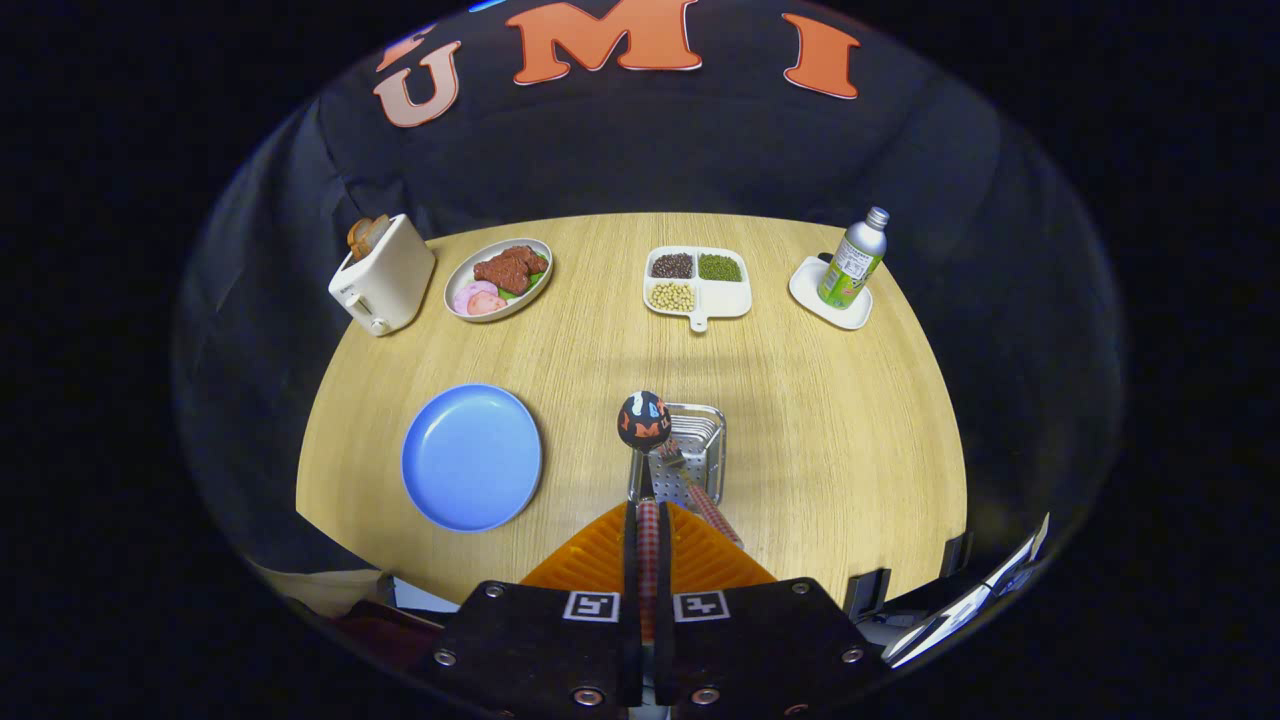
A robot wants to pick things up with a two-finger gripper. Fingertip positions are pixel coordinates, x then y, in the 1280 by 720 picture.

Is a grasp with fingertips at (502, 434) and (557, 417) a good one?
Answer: Yes

